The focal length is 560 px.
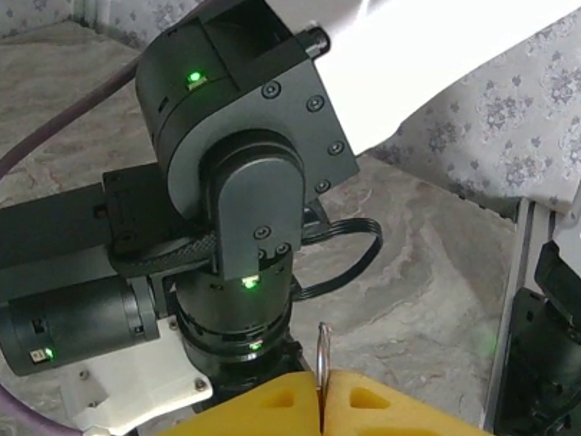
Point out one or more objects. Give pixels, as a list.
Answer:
- keyring (322,356)

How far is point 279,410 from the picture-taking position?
0.077m

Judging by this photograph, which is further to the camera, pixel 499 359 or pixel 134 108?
pixel 134 108

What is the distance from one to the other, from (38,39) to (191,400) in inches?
25.96

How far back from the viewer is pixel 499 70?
0.704 metres

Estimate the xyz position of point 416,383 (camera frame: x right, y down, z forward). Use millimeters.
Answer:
(105, 137, 467)

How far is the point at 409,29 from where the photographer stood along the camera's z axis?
0.194 metres

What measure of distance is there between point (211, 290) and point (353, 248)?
14.07 inches

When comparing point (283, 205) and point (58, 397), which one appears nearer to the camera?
point (283, 205)

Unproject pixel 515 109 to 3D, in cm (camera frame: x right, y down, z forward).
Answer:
(29.5, -14.2, 71.9)

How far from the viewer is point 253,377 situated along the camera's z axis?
298 millimetres

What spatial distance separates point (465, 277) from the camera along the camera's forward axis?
594mm

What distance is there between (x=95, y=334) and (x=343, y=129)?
5.06 inches

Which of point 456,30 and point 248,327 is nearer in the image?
point 456,30

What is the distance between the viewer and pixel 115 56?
797mm

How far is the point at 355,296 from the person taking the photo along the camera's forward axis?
531mm

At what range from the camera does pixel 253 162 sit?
0.181 metres

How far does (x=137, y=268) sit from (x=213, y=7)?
0.105m
